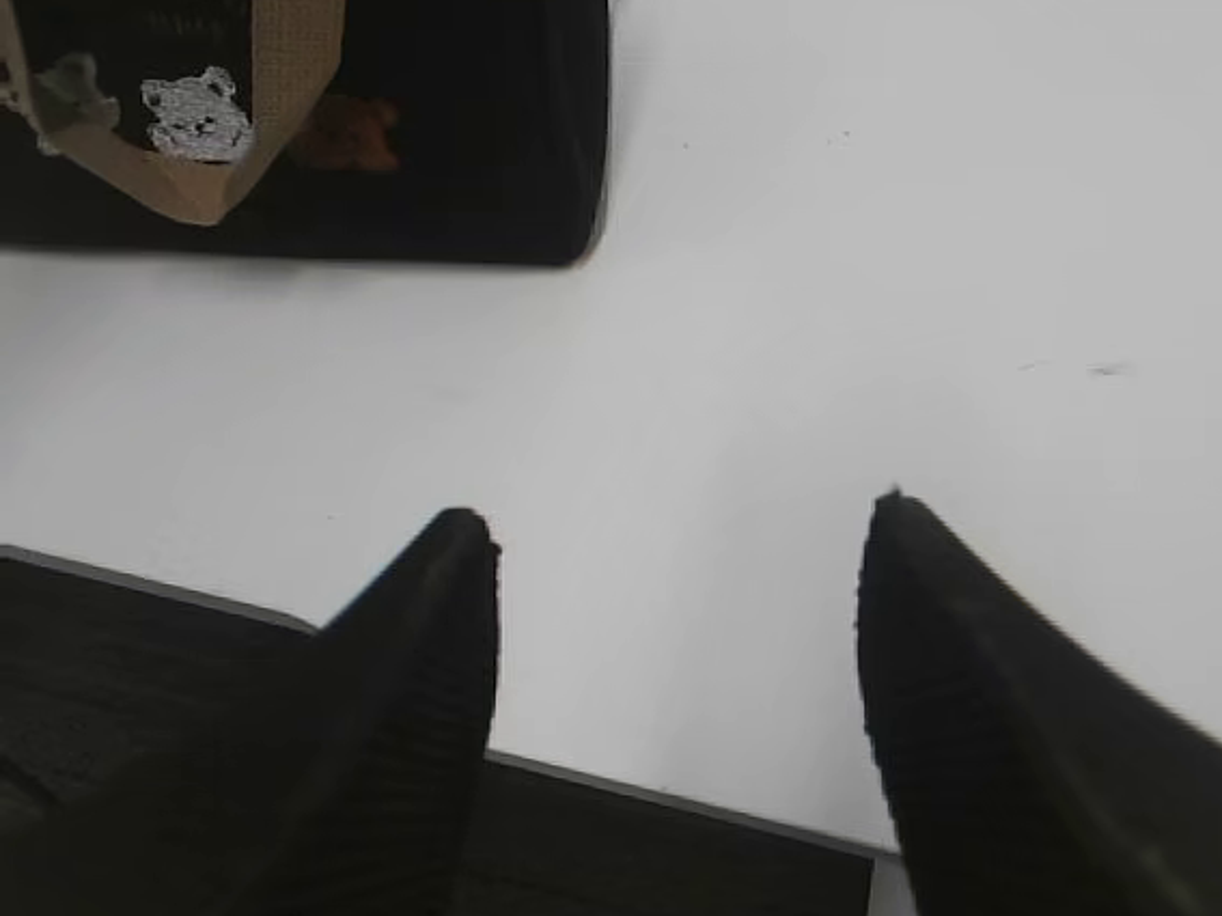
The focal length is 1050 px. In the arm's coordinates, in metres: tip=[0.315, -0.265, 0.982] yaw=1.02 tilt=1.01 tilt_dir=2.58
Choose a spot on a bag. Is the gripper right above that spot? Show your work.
Bag: at (473, 85)
Spot straight below the gripper: (660, 874)
Offset right in the picture ≈ -0.060 m
Offset up in the picture ≈ 0.217 m
Picture right, in the arm's axes = (cos(yaw), sin(yaw)) = (cos(1.02), sin(1.02)) = (0.523, 0.852)
Picture up, in the arm's axes = (-sin(yaw), cos(yaw)) = (-0.852, 0.523)
Move = offset right × picture right + offset up × picture up = -0.060 × (0.523, 0.852) + 0.217 × (-0.852, 0.523) = (-0.216, 0.062) m
Goal = tip + move = (0.315, -0.265) + (-0.216, 0.062) = (0.099, -0.203) m
Distance to move = √((-0.216)² + 0.062²) = 0.225 m
Lined up (within 0.02 m)? 0.225 ≥ 0.02, so no
